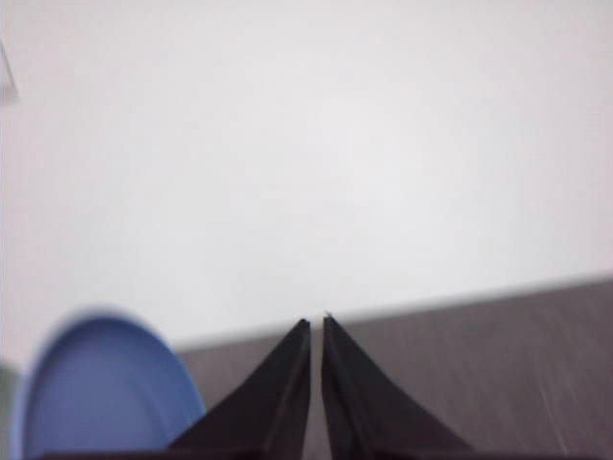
(1) Depth to the point at <395, 31>, please. Roughly is fine. Say it as you would aloud.
Solution: Sixty-three centimetres
(2) Compute the depth of the point at <283, 180> in camera coordinates. Roughly is fine. Say it as you would aloud.
Solution: Seventy-two centimetres
(3) Locate the blue plate with one point.
Solution: <105, 389>
